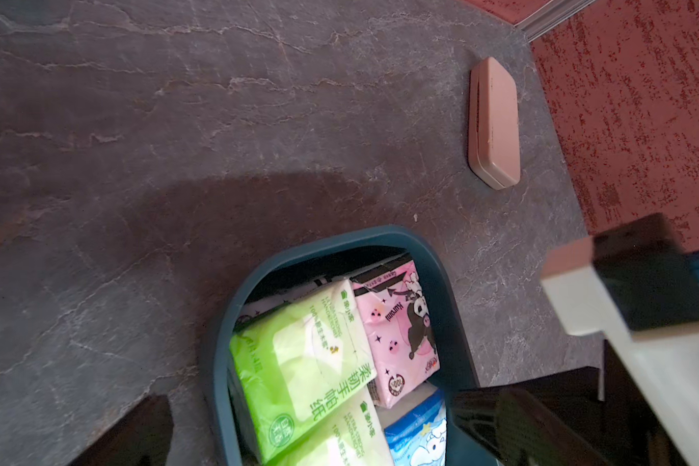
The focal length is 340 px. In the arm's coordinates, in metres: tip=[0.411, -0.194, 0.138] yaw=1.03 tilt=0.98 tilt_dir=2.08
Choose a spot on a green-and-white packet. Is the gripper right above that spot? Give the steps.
Green-and-white packet: at (303, 358)
Spot straight below the gripper: (243, 387)
Gap right in the image ≈ 0.029 m
Gap up in the image ≈ 0.009 m
Image right, in the arm's axes = (cos(yaw), sin(yaw)) = (cos(1.03), sin(1.03)) = (0.515, 0.857)
Image up, in the arm's axes = (-sin(yaw), cos(yaw)) = (-0.857, 0.515)
Move = gap right · image right + gap up · image up = 0.029 · (0.515, 0.857) + 0.009 · (-0.857, 0.515) = (0.007, 0.029) m
Goal = tip + move = (0.411, -0.194) + (0.007, 0.029) = (0.418, -0.165) m
Length of the move = √(0.007² + 0.029²) = 0.030 m
Lined up (within 0.02 m)? 0.030 ≥ 0.02, so no
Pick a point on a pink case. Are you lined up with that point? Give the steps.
Pink case: at (493, 107)
Spot straight below the gripper: (243, 387)
Gap right in the image ≈ 0.309 m
Gap up in the image ≈ 0.272 m
Image right, in the arm's axes = (cos(yaw), sin(yaw)) = (cos(1.03), sin(1.03)) = (0.515, 0.857)
Image up, in the arm's axes = (-sin(yaw), cos(yaw)) = (-0.857, 0.515)
Move = gap right · image right + gap up · image up = 0.309 · (0.515, 0.857) + 0.272 · (-0.857, 0.515) = (-0.074, 0.405) m
Goal = tip + move = (0.411, -0.194) + (-0.074, 0.405) = (0.337, 0.211) m
Length of the move = √((-0.074)² + 0.405²) = 0.412 m
Lined up (within 0.02 m)? 0.412 ≥ 0.02, so no
